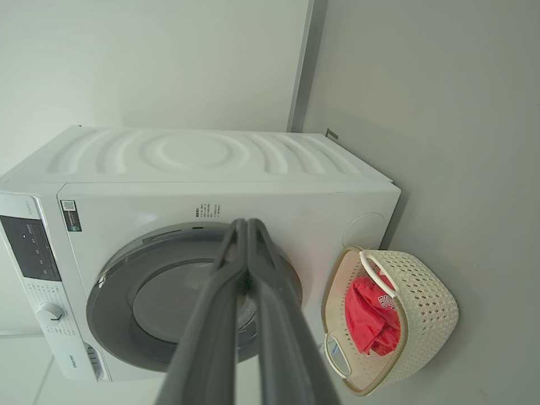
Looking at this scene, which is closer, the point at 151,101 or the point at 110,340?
the point at 110,340

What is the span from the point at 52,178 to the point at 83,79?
554 mm

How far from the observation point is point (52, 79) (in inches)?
32.07

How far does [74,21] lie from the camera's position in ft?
2.515

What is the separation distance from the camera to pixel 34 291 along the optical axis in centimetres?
49.9

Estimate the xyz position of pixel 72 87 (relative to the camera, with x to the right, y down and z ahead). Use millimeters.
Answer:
(-634, -373, 839)

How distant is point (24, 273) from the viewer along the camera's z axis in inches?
18.69

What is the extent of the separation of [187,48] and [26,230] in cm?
72.4

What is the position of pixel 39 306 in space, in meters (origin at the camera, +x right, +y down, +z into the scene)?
(-0.494, 0.221, 0.515)

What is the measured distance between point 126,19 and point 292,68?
1.763ft

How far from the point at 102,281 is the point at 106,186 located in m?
0.171

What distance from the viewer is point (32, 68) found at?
2.587 ft

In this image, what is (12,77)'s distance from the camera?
78.2 centimetres

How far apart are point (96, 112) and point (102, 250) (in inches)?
25.06

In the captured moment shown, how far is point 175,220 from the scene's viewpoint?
1.610 feet

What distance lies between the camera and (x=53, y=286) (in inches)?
19.81

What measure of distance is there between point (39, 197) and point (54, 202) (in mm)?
25

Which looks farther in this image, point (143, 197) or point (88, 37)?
point (88, 37)

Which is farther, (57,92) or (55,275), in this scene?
(57,92)

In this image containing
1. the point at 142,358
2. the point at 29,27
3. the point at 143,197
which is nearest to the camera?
the point at 143,197

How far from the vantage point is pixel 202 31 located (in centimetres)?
88.1

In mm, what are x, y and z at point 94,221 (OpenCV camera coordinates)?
(-311, 32, 455)

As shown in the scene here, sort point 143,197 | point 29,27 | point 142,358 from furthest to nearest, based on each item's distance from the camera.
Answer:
1. point 29,27
2. point 142,358
3. point 143,197
